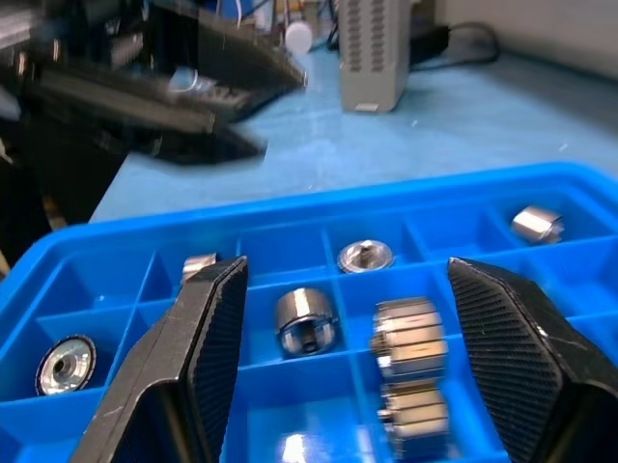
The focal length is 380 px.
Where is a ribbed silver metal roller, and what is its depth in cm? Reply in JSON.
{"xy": [305, 315], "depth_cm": 18.5}
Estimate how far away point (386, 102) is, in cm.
52.3
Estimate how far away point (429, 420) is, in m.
0.143
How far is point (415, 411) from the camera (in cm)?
14.5
